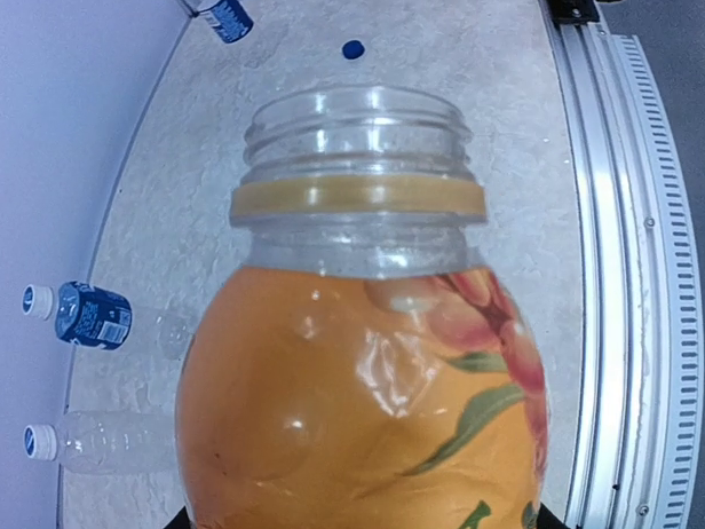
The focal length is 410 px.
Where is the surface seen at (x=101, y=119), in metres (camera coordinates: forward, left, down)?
(0.618, 0.466, -0.270)

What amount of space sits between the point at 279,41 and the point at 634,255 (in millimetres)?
602

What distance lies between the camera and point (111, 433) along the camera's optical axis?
301 mm

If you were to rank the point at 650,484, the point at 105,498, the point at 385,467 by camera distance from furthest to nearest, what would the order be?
the point at 105,498 → the point at 650,484 → the point at 385,467

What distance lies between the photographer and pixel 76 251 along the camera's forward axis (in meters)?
0.591

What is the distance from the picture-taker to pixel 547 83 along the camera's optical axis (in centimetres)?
41.1

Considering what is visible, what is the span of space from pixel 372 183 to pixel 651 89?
503 millimetres

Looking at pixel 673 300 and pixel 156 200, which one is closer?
pixel 673 300

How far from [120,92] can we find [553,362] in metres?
0.828

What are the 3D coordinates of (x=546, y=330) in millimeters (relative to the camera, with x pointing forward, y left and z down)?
(336, -176, 59)

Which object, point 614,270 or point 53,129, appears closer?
point 614,270

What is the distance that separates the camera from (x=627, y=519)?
25.2 cm

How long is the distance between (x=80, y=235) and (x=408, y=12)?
0.654 metres

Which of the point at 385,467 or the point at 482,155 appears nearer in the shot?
the point at 385,467

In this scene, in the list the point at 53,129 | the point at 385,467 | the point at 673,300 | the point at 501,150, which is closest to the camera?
the point at 385,467

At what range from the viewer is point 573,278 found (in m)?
0.341

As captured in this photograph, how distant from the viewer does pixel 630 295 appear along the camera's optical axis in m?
0.315

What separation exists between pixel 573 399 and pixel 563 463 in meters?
0.059

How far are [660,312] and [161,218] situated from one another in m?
0.636

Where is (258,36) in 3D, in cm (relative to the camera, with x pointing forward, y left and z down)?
(63.0, 16.8, -40.7)

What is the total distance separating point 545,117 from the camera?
15.72 inches

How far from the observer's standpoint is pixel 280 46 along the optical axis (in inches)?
23.37

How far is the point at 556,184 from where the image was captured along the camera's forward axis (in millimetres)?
373
